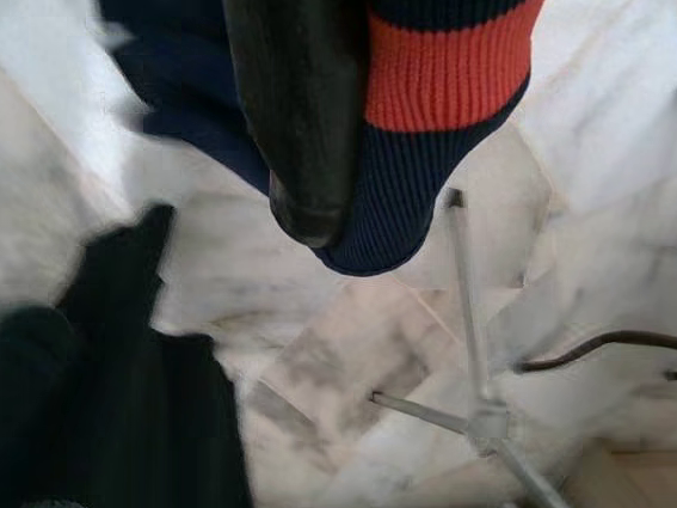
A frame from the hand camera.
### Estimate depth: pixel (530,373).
Around 100.2 cm

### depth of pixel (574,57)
Around 72.7 cm

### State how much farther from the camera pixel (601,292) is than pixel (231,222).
Around 22.5 cm

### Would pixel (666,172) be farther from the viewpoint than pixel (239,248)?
Yes

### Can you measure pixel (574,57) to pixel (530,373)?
Around 61.6 cm

